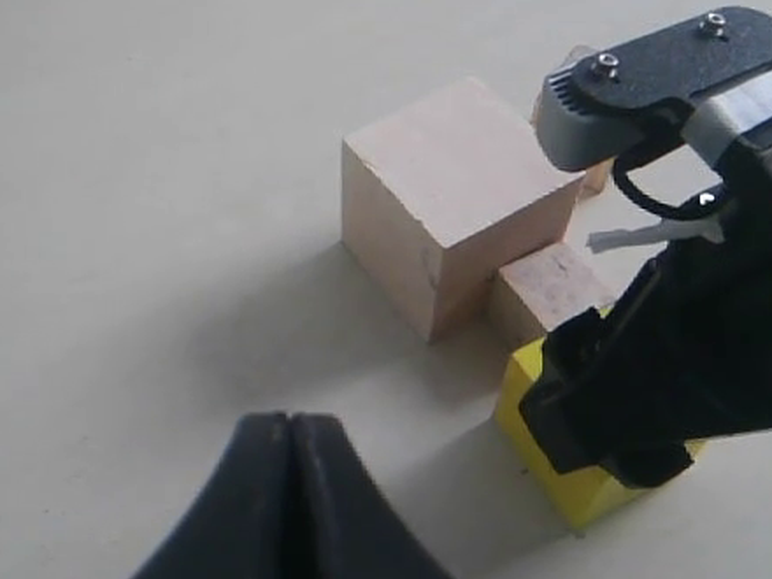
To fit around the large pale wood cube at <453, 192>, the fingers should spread eleven centimetres.
